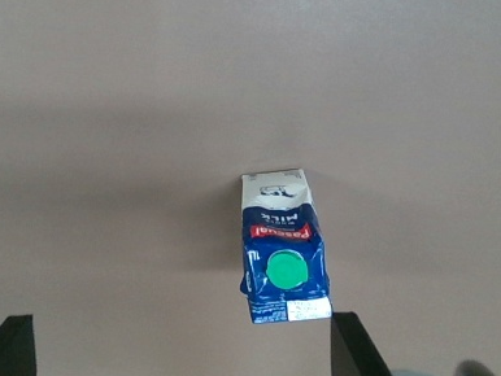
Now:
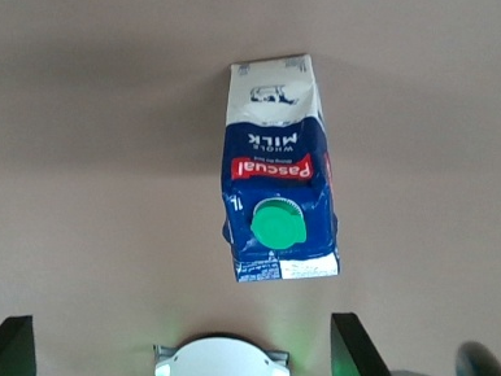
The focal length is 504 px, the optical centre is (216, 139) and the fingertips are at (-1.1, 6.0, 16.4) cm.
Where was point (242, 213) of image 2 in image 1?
[259, 262]
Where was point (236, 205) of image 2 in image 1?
[255, 256]
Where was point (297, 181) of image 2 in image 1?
[300, 240]
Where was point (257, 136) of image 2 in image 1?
[267, 215]
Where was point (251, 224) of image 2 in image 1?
[266, 270]
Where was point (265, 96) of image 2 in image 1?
[271, 192]
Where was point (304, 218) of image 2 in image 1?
[306, 263]
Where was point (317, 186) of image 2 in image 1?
[314, 241]
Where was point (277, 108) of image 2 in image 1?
[280, 199]
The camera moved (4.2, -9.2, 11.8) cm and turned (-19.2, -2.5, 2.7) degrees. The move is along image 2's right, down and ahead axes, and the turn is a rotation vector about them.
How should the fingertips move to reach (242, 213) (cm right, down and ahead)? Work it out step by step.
Match in image 1: (259, 262)
Lens distortion: small
Without the rotation = (259, 262) rotated by (19.2, 2.5, -2.7) degrees = (282, 88)
Parallax in y = 88 - 213 = -125 px
Pixels from centre = 88 - 139 = -51 px
Depth = (focal length × move down - pixels from centre × move ahead) / parallax = (504 × (-9.2) - (-51) × 11.8) / (-125) = (-4636.8 - (-601.8)) / (-125) = -4035 / (-125) = 32.3 cm
Right of the camera = (x - centre x) × depth / focal length = (242 - 216) × 32.3 / 504 = 1.7 cm
Down from the camera = (y - centre y) × depth / focal length = (213 - 139) × 32.3 / 504 = 4.7 cm
From the fingertips = (right, down, depth) - fingertips = (1.7, 4.7, 32.3) - (-1.1, 6.0, 16.4) = (2.8, -1.3, 15.9) cm
Between the fingers? no
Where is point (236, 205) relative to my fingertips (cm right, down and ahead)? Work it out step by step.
Match in image 1: (255, 256)
Lens distortion: small
Without the rotation = (255, 256) rotated by (19.2, 2.5, -2.7) degrees = (278, 83)
Parallax in y = 83 - 205 = -122 px
Pixels from centre = 83 - 139 = -56 px
Depth = (focal length × move down - pixels from centre × move ahead) / parallax = (504 × (-9.2) - (-56) × 11.8) / (-122) = (-4636.8 - (-660.8)) / (-122) = -3976 / (-122) = 32.6 cm
Right of the camera = (x - centre x) × depth / focal length = (236 - 216) × 32.6 / 504 = 1.3 cm
Down from the camera = (y - centre y) × depth / focal length = (205 - 139) × 32.6 / 504 = 4.3 cm
From the fingertips = (right, down, depth) - fingertips = (1.3, 4.3, 32.6) - (-1.1, 6.0, 16.4) = (2.4, -1.7, 16.2) cm
Between the fingers? no
